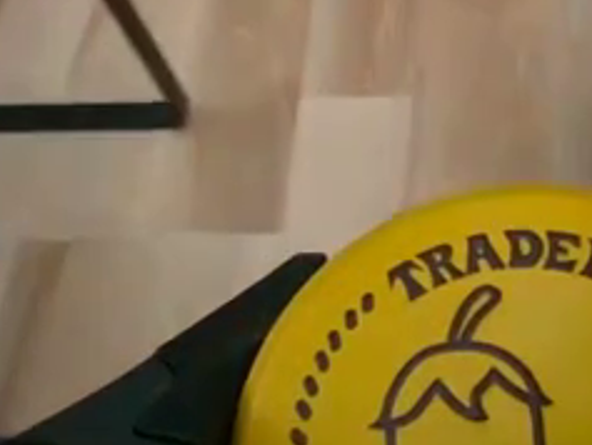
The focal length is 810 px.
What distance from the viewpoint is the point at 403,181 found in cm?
26.4

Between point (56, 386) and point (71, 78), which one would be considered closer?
point (56, 386)

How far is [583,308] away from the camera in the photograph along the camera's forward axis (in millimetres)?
60

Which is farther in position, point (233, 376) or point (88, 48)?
point (88, 48)

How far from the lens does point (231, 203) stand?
0.896 ft

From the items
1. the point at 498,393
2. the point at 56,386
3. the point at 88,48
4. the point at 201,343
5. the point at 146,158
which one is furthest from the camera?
the point at 88,48

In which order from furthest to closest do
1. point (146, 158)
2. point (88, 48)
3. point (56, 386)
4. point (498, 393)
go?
point (88, 48) → point (146, 158) → point (56, 386) → point (498, 393)

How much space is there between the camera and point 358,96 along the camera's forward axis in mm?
283

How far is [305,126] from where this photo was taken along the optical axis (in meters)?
0.281

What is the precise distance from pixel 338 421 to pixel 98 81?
265mm

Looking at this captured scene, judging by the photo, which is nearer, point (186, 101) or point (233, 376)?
point (233, 376)

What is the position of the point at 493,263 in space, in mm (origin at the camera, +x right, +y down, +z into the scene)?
(16, 3, 62)

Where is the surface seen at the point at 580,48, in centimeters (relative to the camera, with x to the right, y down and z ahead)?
(10.2, -6.2, 27.5)

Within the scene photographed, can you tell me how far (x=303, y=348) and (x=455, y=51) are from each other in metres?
0.238

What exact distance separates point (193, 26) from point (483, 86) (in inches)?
4.46

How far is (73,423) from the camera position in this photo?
0.221 feet

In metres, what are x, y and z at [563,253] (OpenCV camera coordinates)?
(0.021, 0.002, 0.062)

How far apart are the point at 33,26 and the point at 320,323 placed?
0.292 m

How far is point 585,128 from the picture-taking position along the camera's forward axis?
260mm

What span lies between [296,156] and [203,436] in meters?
0.213

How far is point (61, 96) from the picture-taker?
12.06 inches

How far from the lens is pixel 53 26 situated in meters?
0.322
